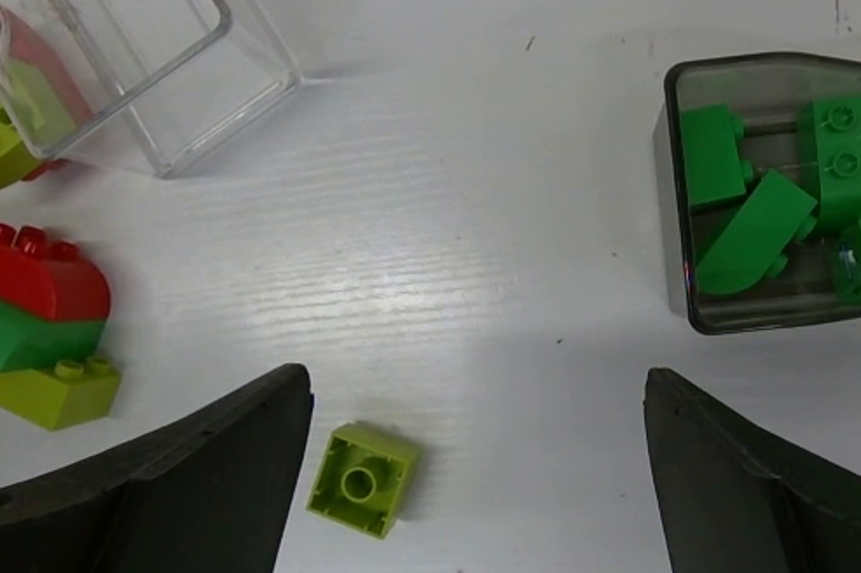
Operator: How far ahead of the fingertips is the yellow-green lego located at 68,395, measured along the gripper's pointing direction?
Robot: The yellow-green lego located at 68,395: 2 in.
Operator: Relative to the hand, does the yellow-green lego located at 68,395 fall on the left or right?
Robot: Hmm, left.
